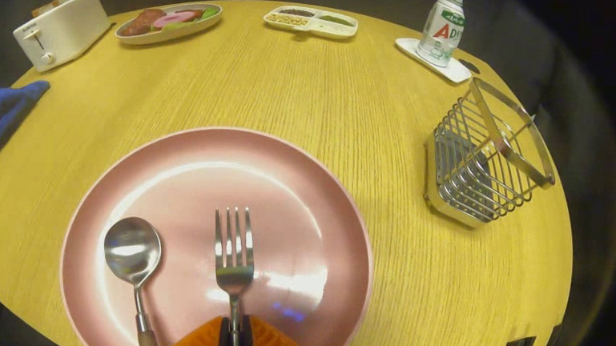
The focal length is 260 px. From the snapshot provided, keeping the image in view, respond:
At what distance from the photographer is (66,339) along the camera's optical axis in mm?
81

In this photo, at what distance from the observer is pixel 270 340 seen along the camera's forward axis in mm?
96

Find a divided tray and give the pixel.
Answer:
(311, 20)

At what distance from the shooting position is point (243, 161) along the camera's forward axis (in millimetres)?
186

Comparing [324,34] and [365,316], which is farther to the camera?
[324,34]

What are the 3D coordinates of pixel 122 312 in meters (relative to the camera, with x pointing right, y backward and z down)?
(-0.116, -0.111, 0.103)

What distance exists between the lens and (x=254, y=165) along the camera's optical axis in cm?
18.5

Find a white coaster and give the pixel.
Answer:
[452, 71]

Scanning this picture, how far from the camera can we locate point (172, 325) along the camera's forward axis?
11.8 centimetres

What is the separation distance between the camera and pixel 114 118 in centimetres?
20.8

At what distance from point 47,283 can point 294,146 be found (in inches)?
9.19

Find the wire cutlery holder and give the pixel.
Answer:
(485, 155)

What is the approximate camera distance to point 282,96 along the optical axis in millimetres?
252

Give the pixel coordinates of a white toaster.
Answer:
(61,30)

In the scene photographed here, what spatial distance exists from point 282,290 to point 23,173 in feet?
0.995

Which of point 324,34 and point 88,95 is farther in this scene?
point 324,34

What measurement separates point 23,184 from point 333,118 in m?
0.332

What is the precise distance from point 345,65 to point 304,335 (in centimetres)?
33.9

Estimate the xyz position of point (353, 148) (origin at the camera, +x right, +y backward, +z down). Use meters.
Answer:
(0.040, -0.221, -0.025)

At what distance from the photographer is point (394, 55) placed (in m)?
0.370

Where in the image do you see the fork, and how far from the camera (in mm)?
(234, 259), 147 mm

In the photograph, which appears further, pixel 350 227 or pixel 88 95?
pixel 88 95

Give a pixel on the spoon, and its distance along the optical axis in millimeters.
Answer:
(133, 255), 130 millimeters
